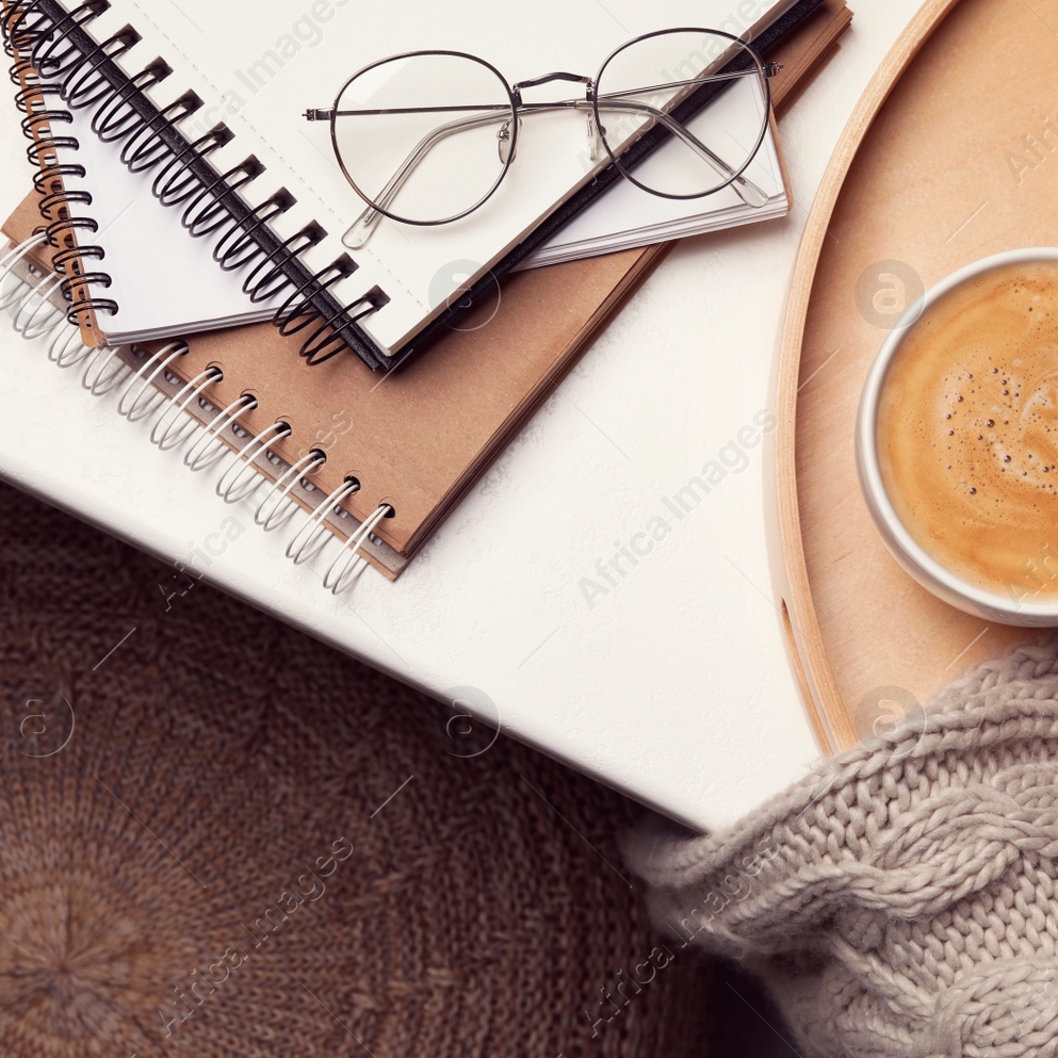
The longest visible dimension of the eyeglasses is 13 cm.
Based on the photo, the length of the eyeglass frame is estimated at 13 cm.
The range from the camera to the eyeglasses is 49 cm.
